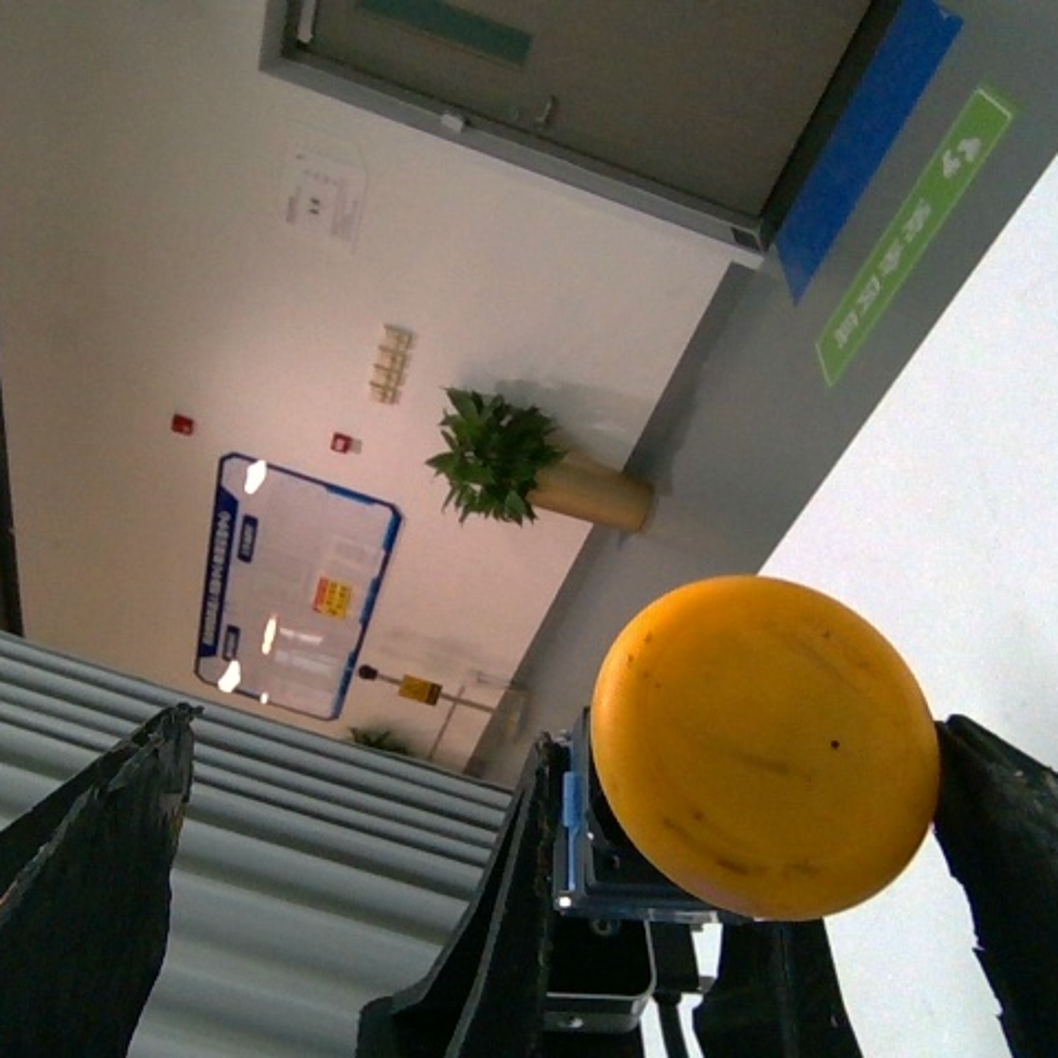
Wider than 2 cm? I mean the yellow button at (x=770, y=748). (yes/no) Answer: Yes.
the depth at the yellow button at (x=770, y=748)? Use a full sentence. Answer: The depth of the yellow button at (x=770, y=748) is 8.9 cm.
